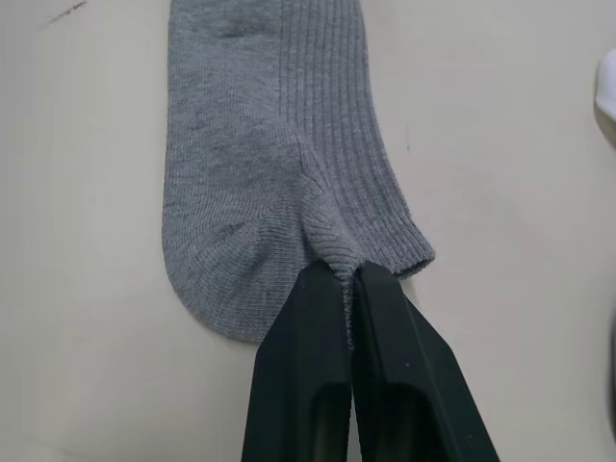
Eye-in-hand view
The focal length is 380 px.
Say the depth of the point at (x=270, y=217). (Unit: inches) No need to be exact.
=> 4 in
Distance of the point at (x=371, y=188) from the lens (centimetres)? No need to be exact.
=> 12 cm
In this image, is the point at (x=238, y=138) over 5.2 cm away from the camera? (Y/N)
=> Y
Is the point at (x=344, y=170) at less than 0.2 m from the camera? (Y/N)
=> Y
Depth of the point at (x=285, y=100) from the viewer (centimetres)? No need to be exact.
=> 13 cm
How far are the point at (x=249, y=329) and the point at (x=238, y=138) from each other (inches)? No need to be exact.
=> 2 in
